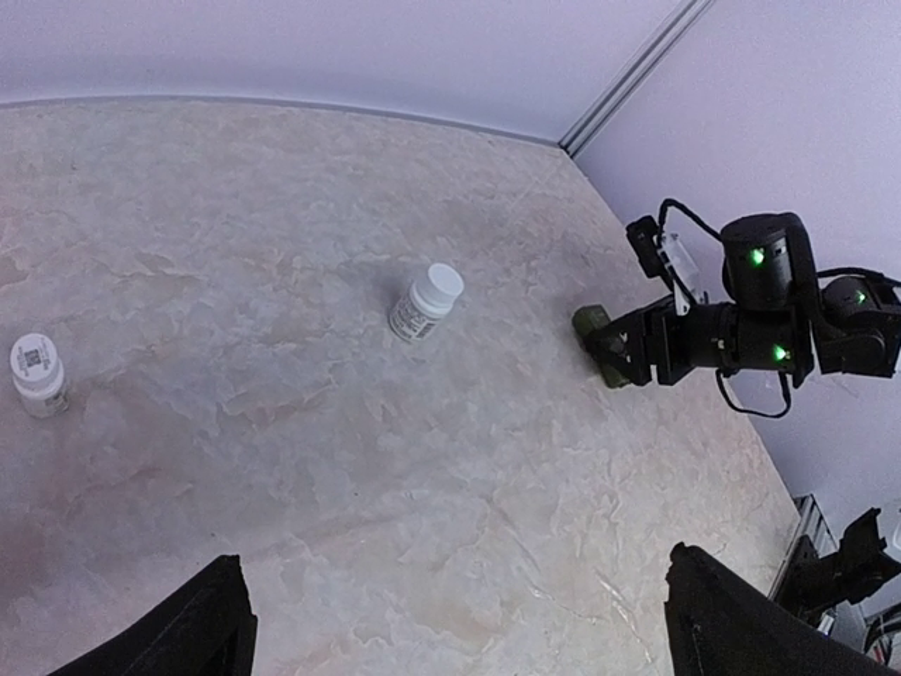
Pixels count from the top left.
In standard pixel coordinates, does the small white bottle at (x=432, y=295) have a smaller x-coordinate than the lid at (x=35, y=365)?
no
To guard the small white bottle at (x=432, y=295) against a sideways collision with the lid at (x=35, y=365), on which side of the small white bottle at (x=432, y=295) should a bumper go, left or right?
left
